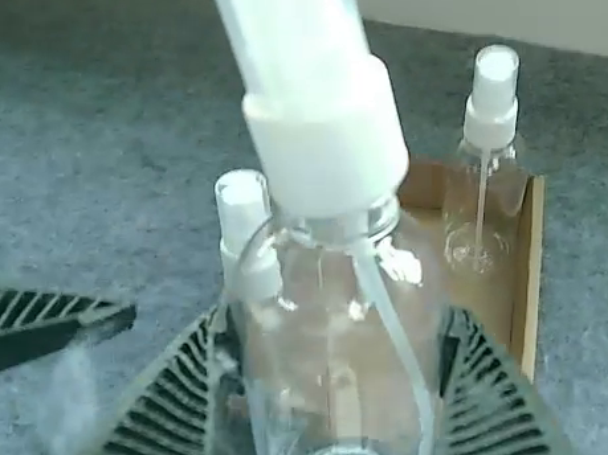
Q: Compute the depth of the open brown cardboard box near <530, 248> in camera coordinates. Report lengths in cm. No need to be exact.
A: 30
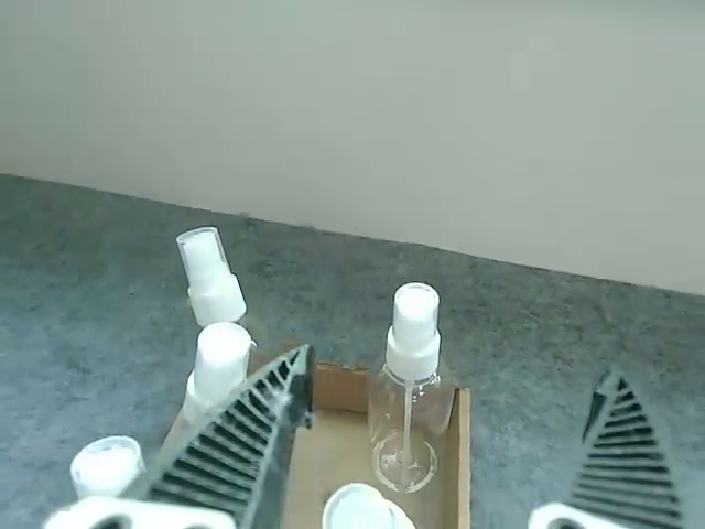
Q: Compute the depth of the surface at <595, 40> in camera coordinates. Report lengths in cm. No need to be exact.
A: 30
